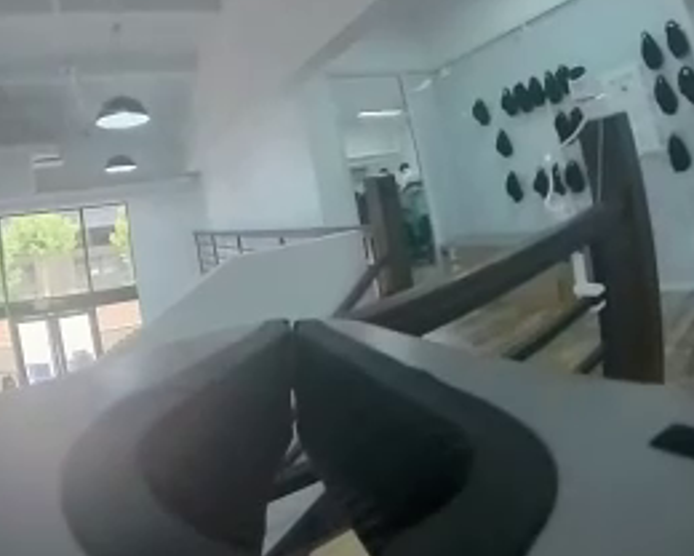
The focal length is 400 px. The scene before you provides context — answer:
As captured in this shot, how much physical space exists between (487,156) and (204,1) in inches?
129.62

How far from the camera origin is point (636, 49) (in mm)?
2239

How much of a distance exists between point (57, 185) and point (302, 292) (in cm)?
507.1

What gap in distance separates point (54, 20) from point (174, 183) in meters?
3.304

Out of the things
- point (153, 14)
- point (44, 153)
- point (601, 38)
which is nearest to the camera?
point (601, 38)

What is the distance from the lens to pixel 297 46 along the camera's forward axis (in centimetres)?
242.4

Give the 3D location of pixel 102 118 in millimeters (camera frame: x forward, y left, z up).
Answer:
(2944, 2156, 1279)

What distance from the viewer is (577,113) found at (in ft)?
9.143

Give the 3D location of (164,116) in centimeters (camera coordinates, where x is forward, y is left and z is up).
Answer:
(543.3, 282.5, 236.5)

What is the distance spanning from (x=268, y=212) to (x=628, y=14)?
3685mm

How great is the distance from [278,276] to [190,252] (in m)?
4.726

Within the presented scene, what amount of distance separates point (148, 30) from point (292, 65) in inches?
98.19

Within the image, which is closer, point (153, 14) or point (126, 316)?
point (153, 14)

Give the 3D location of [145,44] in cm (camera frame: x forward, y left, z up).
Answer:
(392.5, 247.3, 273.4)

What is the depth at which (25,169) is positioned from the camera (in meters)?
4.616

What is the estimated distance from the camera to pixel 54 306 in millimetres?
5828

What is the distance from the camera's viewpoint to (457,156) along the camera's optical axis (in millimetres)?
3902

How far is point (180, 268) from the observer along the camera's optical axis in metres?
6.322

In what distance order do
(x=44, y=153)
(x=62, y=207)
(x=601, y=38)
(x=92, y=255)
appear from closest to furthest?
(x=601, y=38) → (x=44, y=153) → (x=62, y=207) → (x=92, y=255)

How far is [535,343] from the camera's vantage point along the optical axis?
2.984ft

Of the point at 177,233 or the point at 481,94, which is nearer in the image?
the point at 481,94

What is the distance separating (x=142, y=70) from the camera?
4.188m

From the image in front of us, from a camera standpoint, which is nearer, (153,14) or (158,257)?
(153,14)
